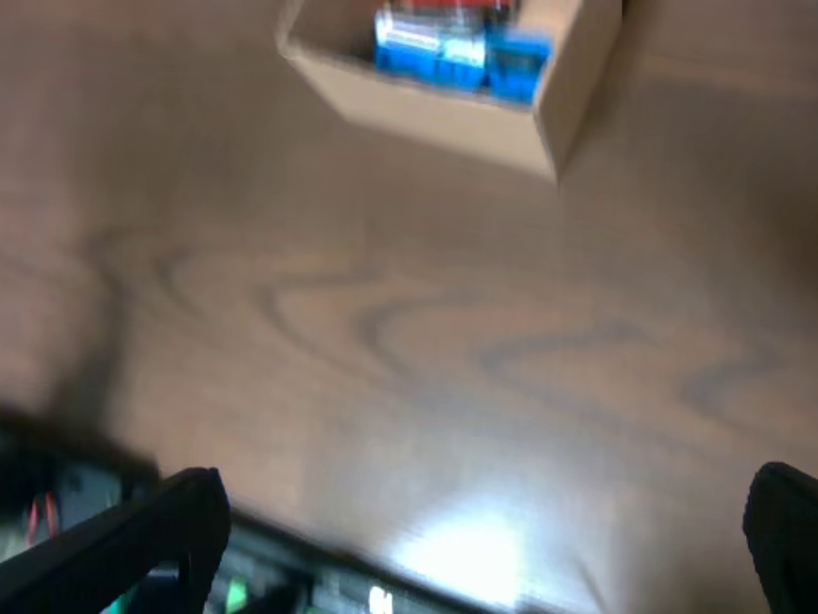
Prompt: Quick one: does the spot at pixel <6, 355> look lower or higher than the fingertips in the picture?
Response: Higher.

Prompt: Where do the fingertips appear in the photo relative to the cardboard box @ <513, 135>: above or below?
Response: Below.

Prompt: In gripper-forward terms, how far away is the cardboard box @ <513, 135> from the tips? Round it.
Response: Approx. 29 cm.

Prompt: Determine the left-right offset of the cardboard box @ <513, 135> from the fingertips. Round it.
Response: 2 cm right.

